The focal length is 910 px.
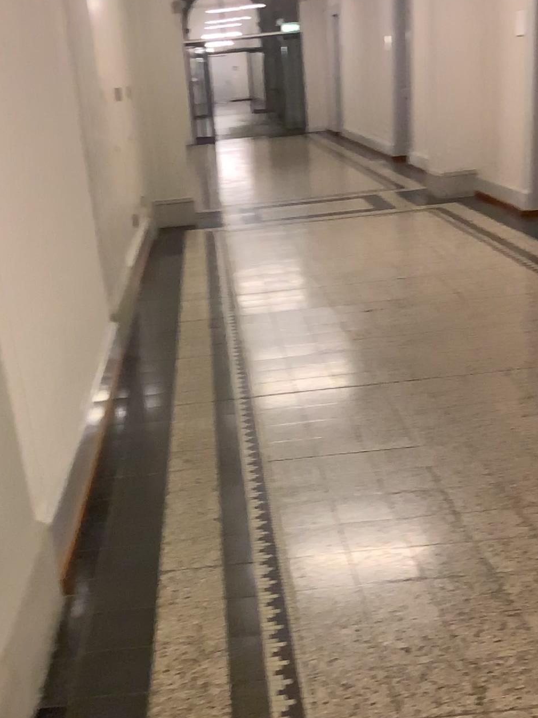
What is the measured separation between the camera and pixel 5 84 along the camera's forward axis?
2.83 m

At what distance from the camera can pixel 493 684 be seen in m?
2.20

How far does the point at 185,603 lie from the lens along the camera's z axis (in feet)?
8.68

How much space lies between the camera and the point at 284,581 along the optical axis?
2.73 metres

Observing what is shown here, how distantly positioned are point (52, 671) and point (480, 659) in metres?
1.11

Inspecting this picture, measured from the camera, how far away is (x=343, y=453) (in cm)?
362

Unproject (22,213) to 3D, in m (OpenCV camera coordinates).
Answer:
(-0.81, -0.48, 3.01)

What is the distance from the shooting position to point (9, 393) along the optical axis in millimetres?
2436

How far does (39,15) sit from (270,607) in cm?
243

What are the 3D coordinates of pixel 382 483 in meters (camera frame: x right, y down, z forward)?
(0.42, 0.46, 3.33)

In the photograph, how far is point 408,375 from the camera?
4.41 metres

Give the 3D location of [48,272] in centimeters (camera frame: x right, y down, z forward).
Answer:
(-81, -31, 334)

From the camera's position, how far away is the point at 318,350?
193 inches

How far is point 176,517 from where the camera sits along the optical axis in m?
3.19
